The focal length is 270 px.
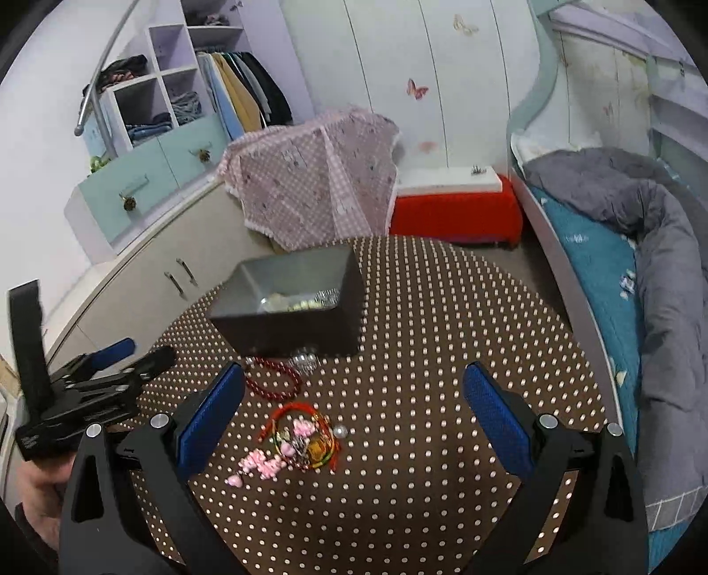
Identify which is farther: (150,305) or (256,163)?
(256,163)

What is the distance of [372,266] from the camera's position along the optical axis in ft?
1.127

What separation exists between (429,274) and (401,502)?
23.7 centimetres

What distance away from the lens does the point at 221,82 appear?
34.06 inches

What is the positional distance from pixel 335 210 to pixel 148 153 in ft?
2.420

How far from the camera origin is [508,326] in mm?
228

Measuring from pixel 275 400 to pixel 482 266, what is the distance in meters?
0.264

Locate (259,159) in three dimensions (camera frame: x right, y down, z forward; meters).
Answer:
(-0.360, -0.499, 0.928)

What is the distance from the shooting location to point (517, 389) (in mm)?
181

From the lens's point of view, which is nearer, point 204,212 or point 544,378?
point 544,378

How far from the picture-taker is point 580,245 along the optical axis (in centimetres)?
63.7

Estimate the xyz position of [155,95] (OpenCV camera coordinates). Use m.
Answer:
(-0.797, -0.778, 0.671)

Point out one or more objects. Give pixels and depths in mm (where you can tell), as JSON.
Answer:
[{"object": "grey metal tin", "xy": [292, 319], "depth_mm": 225}, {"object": "round dotted brown table", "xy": [443, 319], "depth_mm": 256}, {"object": "dark red bead bracelet", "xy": [275, 378]}]

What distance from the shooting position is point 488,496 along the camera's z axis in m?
0.127

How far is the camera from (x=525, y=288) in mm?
254

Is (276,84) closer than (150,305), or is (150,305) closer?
(150,305)

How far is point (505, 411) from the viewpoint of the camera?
72mm

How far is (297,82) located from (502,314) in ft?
5.234
